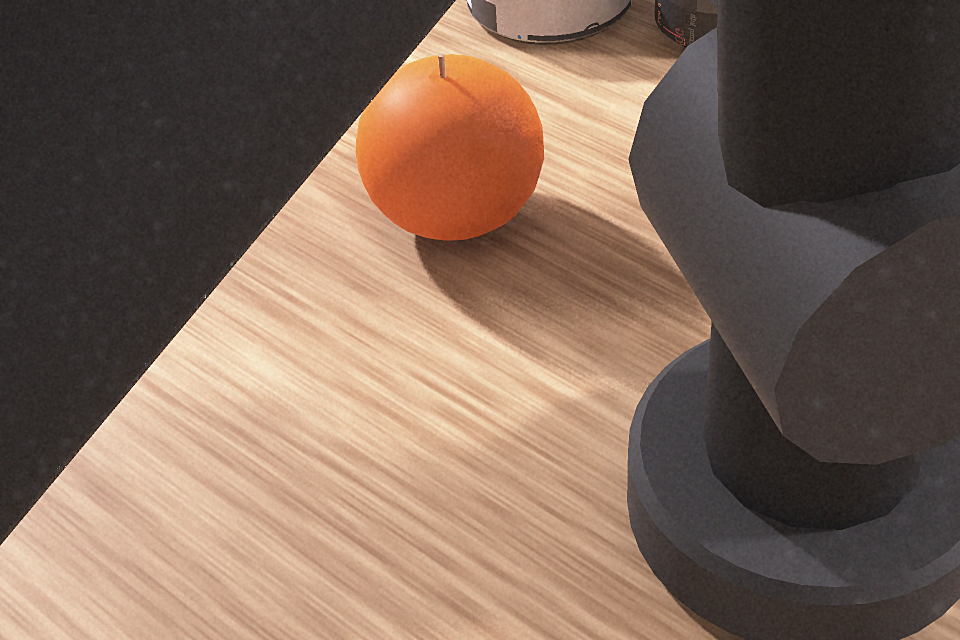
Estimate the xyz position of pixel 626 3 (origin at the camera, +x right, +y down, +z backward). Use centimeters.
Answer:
(7.2, -15.7, -71.6)

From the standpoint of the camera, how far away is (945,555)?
446 mm

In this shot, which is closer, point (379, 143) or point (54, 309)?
point (54, 309)

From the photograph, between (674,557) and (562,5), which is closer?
(674,557)

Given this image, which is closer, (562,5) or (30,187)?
(30,187)

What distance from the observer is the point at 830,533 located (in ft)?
1.490

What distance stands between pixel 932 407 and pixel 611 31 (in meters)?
0.366

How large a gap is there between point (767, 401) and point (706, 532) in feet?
0.281

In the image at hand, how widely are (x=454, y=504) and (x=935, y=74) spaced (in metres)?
0.247

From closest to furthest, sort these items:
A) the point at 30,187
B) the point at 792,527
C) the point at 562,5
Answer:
1. the point at 30,187
2. the point at 792,527
3. the point at 562,5

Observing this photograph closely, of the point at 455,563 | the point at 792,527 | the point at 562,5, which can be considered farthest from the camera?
the point at 562,5

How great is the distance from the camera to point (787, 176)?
1.191ft

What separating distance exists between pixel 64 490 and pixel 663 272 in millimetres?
250

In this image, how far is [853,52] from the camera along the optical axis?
0.328 meters

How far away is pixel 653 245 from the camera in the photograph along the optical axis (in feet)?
1.984

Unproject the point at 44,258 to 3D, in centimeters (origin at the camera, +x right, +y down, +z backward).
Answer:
(-6.0, -0.8, -19.9)

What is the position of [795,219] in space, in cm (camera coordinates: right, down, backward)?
(8.0, -2.5, -36.6)

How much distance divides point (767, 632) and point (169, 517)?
21.3cm

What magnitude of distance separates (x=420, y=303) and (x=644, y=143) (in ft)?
0.602

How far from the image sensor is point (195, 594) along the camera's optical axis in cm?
49.5

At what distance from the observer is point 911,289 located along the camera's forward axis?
359 millimetres

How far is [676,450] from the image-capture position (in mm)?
482

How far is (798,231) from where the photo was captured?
1.194 feet
